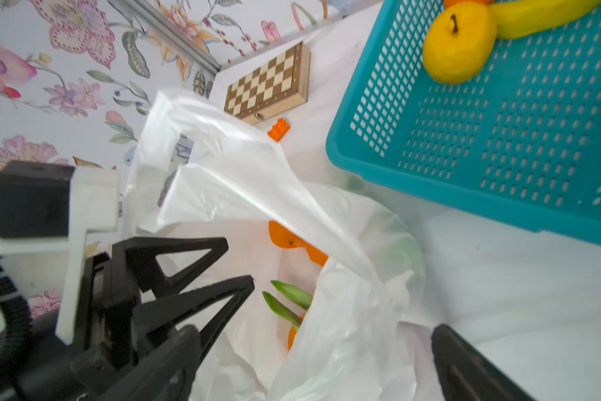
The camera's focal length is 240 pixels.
the teal basket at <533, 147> side-to-side offset from the jaws (centimeters) = 23.6 to the right
the yellow apple-like fruit at <462, 34> vertical displacement from TCP boresight, wrist camera (centimeters) = 12.3 up
the yellow apple-like fruit at <462, 34> along-axis offset from the gripper tips (centimeters) = 24.7
tool tip to the banana along axis (centimeters) = 25.7
